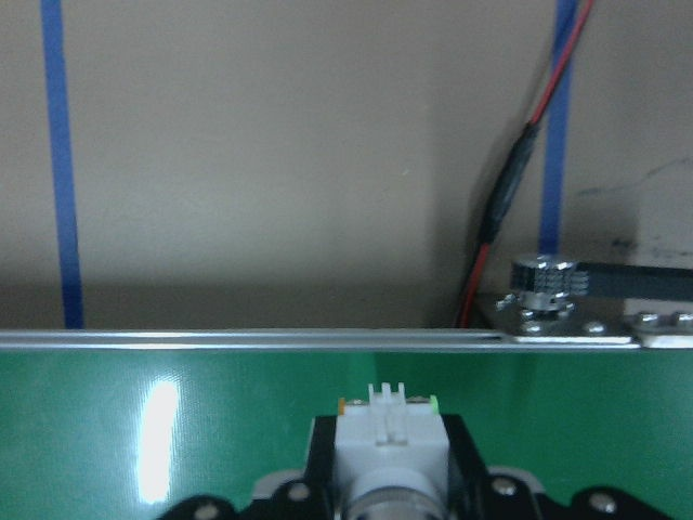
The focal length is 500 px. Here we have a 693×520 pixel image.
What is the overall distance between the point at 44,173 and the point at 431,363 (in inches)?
8.79

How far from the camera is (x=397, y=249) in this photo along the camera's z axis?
273mm

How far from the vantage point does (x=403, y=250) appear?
273mm

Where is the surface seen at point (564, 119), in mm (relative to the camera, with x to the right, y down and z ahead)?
(113, -73, 263)

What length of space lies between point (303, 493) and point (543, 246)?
0.684 ft

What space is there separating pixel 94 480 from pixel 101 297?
0.10 meters

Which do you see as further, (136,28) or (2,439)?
(136,28)

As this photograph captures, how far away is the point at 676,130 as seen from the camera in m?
0.26

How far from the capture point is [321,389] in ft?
0.71

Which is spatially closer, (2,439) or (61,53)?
(2,439)

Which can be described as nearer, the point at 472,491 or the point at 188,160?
the point at 472,491

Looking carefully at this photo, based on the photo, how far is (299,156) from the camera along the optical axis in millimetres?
265

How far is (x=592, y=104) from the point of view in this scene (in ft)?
0.86

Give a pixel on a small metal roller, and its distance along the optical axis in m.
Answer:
(549,276), 0.233 m

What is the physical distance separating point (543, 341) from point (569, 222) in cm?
8.8

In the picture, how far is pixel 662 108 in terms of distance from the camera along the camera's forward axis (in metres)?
0.26

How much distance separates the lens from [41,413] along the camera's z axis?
21.8 cm

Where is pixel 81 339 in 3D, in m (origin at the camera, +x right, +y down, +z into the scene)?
(-0.116, 0.035, 0.216)
